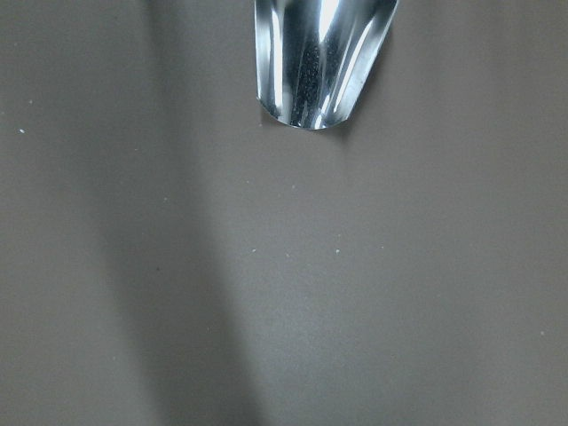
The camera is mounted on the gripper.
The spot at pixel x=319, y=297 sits 338 mm from the camera.
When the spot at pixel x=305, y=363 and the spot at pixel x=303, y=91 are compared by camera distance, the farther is the spot at pixel x=305, y=363.
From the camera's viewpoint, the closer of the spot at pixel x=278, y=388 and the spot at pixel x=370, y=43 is the spot at pixel x=370, y=43.
